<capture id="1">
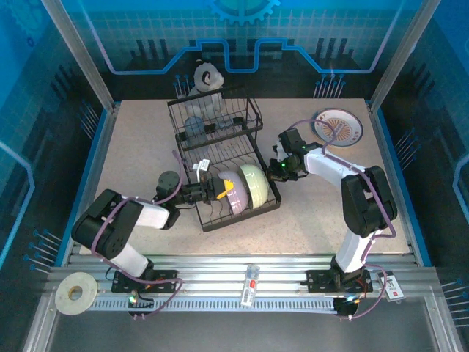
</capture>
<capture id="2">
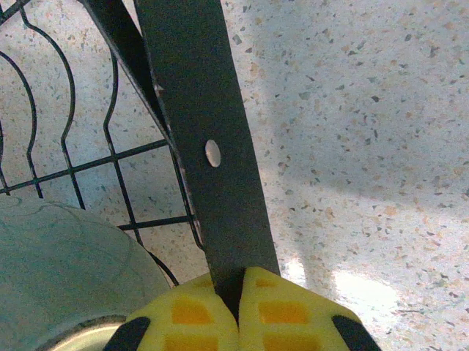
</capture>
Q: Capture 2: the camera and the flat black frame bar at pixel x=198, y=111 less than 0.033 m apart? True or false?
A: false
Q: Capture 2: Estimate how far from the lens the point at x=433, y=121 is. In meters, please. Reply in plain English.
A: 0.104 m, roughly.
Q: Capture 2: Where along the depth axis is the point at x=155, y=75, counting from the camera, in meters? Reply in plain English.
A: Roughly 0.062 m from the viewpoint.
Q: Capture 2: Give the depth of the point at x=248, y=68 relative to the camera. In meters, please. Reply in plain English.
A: Around 0.129 m.
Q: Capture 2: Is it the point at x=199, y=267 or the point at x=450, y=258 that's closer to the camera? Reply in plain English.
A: The point at x=450, y=258 is nearer the lens.
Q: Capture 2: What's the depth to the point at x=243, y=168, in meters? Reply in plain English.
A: 0.101 m from the camera.
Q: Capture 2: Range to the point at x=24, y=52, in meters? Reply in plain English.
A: Maybe 0.191 m.
